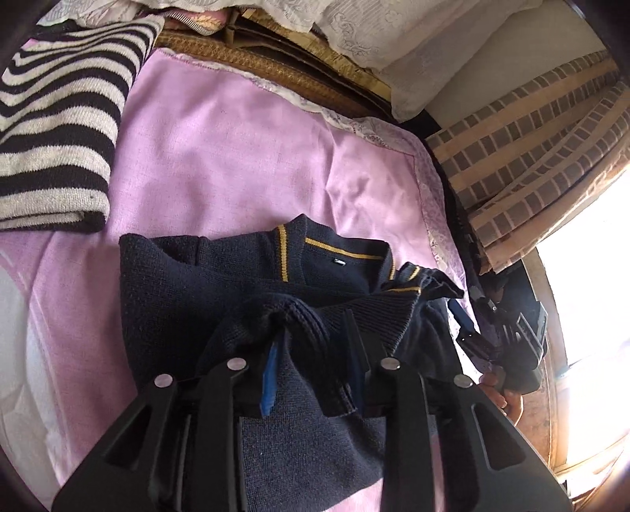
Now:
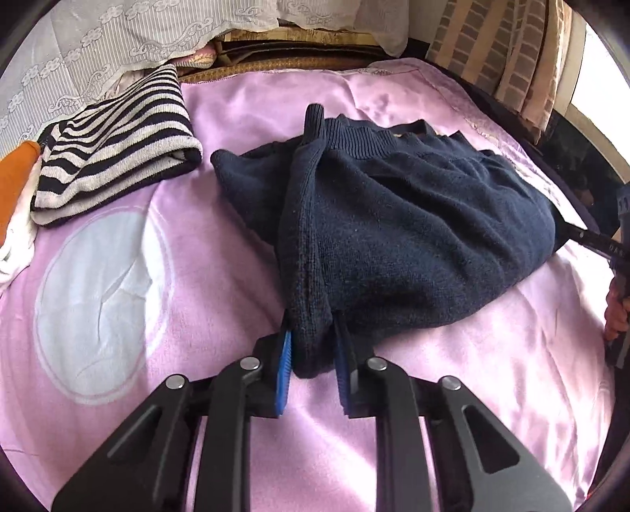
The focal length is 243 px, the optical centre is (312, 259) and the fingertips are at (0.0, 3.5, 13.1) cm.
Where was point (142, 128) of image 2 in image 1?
[45, 145]
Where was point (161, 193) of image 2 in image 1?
[49, 266]
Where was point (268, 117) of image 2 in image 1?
[218, 169]
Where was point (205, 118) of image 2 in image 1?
[144, 131]
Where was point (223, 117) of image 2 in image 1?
[165, 142]
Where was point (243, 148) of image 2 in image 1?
[164, 223]
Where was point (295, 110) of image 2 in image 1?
[255, 170]
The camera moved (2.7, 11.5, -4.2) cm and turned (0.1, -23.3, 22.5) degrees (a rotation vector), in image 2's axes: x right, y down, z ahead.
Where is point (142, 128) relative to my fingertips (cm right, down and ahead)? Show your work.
Same point in image 1: (45, 145)
Lens distortion: too large to triangulate
Depth by eye ~ 16.0 cm
Right of the camera ~ -15.9 cm
Down from the camera ~ -12.3 cm
From the fingertips = (right, down, depth) - fingertips = (-15.9, -12.3, 16.0) - (0.0, 3.5, 13.1) = (-15.9, -15.8, 2.9) cm
If I closed now, would that point be between the fingertips? no
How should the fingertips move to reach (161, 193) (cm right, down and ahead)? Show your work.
Same point in image 1: (49, 266)
Lens distortion: too large to triangulate
Depth by eye ~ 17.5 cm
Right of the camera ~ -13.1 cm
Down from the camera ~ -5.6 cm
From the fingertips = (right, down, depth) - fingertips = (-13.1, -5.6, 17.5) - (0.0, 3.5, 13.1) = (-13.1, -9.1, 4.4) cm
If I closed now, would that point be between the fingertips? no
